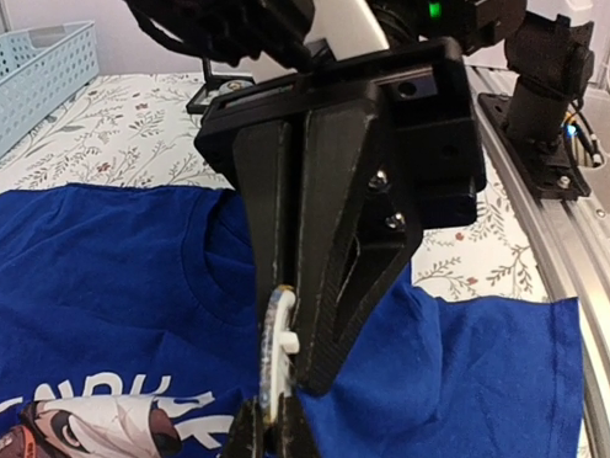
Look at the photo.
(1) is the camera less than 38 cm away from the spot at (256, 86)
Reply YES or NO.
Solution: YES
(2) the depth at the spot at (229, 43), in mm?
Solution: In this image, the depth of the spot at (229, 43) is roughly 104 mm.
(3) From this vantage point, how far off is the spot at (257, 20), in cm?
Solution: Measured from the camera, the spot at (257, 20) is 9.6 cm away.
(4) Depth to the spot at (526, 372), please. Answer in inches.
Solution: In camera coordinates, the spot at (526, 372) has a depth of 8.7 in.
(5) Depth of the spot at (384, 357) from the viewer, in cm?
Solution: The spot at (384, 357) is at a depth of 21.6 cm.
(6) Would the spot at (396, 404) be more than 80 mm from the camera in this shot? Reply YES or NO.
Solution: YES
